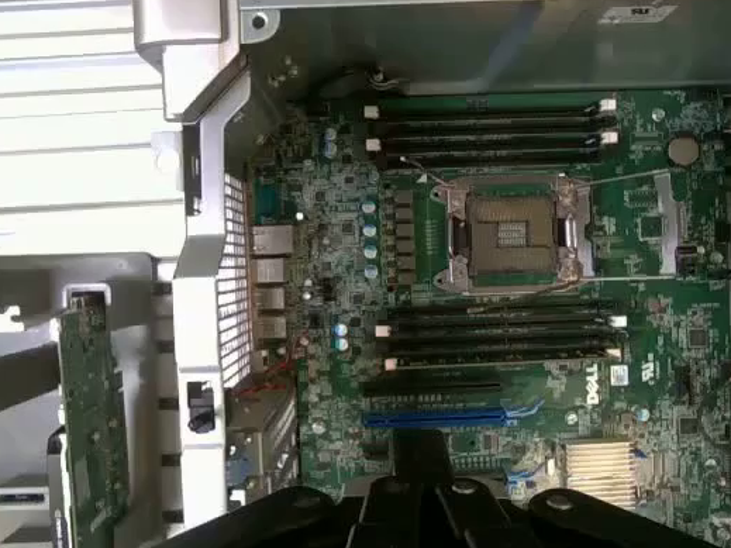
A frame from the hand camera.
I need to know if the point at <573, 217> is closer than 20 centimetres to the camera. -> no
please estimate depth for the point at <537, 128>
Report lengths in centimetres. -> The camera is 35.1 centimetres from the point at <537, 128>.
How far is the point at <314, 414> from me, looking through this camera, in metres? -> Depth: 0.361 metres.
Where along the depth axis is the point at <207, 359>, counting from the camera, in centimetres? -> The point at <207, 359> sits about 20.9 centimetres away.
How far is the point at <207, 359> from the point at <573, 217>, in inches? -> It's about 9.7 inches.
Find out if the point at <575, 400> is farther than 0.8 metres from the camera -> no
